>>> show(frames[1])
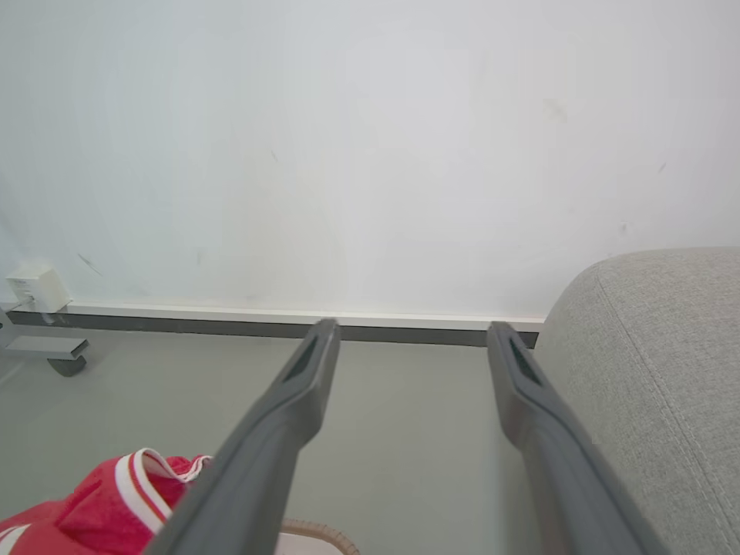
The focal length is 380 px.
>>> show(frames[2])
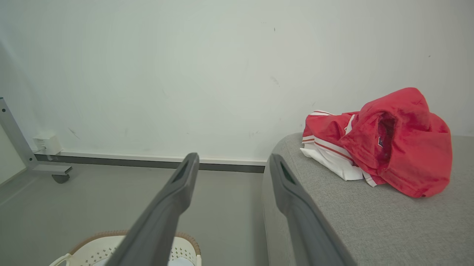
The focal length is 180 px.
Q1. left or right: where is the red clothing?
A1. Right.

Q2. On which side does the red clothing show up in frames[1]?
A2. Left.

